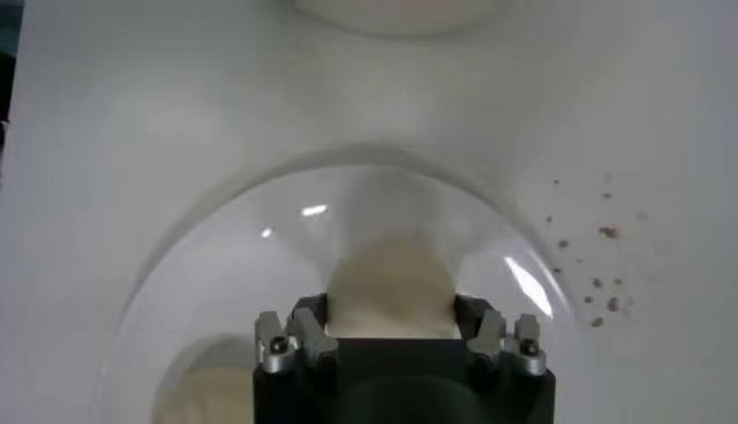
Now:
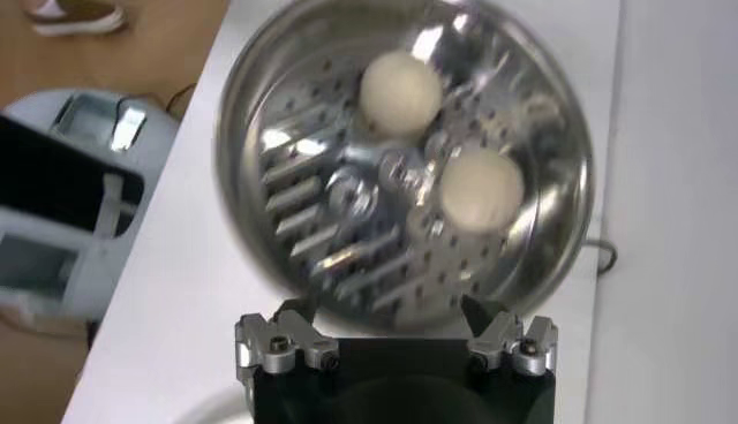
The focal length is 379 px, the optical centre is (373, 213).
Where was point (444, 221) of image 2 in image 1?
out of view
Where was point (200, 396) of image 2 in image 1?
[190, 204]
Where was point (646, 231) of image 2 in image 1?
out of view
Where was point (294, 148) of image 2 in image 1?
out of view
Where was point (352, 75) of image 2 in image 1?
out of view
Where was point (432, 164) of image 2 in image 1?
out of view
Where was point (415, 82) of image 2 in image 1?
out of view
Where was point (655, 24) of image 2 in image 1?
out of view
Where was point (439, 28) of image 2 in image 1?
out of view
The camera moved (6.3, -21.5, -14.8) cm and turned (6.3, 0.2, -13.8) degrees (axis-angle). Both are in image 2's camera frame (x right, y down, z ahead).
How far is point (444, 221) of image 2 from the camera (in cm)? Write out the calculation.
Same point in image 1: out of view, so can't triangulate
Depth ≈ 35.1 cm
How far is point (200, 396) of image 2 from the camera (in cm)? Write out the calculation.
Same point in image 1: (190, 204)
Lens distortion: small
Without the rotation = (190, 204) rotated by (-6.3, -0.2, 13.8) degrees = (191, 202)
Disparity in y = 202 - 396 = -194 px
Pixels from centre = 202 - 213 = -11 px
Depth = (focal length · move down - pixels from centre · move ahead) / disparity = (379 · (-21.5) - (-11) · (-14.8)) / (-194) = (-8148.5 - 162.8) / (-194) = -8311.3 / (-194) = 42.8 cm
